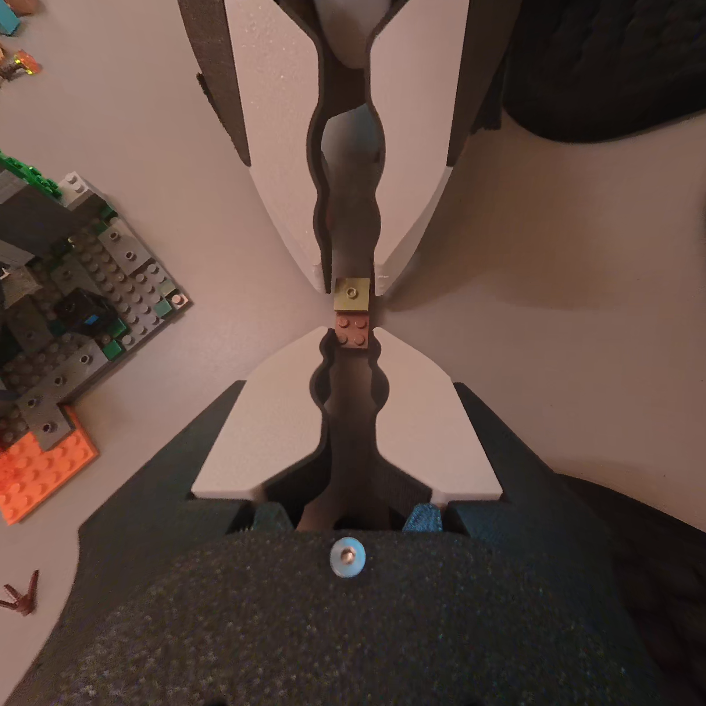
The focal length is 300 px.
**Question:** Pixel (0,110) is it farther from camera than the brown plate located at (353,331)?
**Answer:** Yes

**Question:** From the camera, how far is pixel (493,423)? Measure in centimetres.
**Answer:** 8.0 centimetres

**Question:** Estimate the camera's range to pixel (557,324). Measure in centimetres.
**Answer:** 14.2 centimetres

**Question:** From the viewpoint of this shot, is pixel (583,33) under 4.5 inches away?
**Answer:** No

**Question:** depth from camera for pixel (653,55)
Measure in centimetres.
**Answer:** 14.4 centimetres

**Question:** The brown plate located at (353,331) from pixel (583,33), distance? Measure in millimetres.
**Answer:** 193 millimetres

